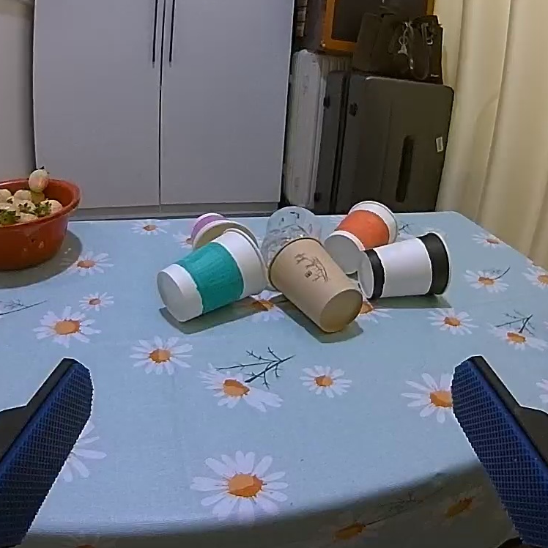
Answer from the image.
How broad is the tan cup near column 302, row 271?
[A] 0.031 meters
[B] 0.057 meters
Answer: [B]
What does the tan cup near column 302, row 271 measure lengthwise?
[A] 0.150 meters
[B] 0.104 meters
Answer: [B]
